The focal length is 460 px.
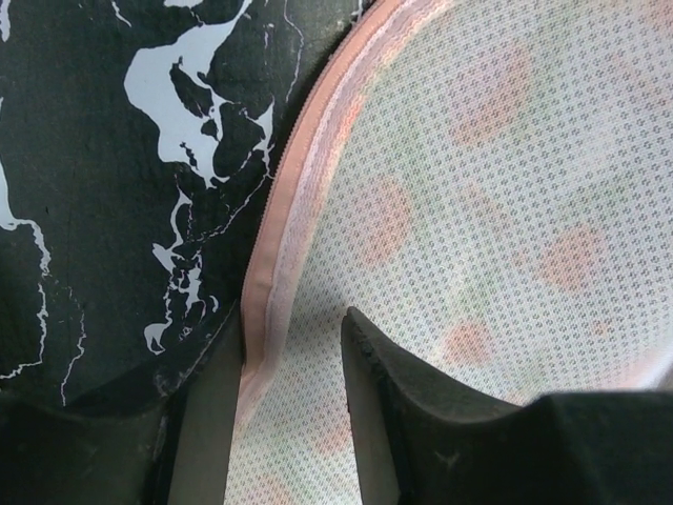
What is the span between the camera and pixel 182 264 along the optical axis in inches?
5.40

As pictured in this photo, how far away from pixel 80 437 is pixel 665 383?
206mm

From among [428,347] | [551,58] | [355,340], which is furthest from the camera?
[428,347]

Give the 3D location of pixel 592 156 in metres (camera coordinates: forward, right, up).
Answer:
(0.142, 0.076, 0.029)

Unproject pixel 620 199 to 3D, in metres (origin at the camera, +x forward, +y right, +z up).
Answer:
(0.147, 0.087, 0.016)

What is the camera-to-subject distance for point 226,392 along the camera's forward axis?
0.111m

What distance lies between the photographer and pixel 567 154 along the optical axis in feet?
0.462

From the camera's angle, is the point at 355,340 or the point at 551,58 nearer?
the point at 355,340

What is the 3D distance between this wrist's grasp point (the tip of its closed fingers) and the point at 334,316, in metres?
0.015

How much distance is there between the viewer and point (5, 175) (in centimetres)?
11.8

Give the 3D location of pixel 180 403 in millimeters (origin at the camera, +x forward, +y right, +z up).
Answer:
(69, -25, -24)

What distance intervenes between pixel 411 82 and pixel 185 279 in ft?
0.288

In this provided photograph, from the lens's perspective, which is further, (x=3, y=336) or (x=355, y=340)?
(x=3, y=336)

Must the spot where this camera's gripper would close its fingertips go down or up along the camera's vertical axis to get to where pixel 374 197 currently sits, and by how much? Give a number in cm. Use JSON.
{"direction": "up", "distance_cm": 3.7}

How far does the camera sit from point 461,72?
12.7cm

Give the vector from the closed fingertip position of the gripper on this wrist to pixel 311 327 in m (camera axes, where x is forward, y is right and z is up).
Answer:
(0.003, 0.007, -0.005)

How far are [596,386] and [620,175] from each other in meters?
0.080

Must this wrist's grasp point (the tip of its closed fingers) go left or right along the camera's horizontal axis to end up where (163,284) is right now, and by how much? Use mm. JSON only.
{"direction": "left", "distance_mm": 39}

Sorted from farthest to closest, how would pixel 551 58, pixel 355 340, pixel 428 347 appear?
pixel 428 347, pixel 551 58, pixel 355 340

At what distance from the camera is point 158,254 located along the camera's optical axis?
5.29 inches

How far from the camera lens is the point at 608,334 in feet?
0.540

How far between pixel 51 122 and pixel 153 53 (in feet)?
0.110

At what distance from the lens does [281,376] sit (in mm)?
157

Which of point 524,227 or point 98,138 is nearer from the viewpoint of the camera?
point 98,138

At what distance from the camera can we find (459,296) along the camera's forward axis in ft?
0.511

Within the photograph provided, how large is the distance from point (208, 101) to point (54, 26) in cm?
4.1

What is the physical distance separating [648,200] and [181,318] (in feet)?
0.496
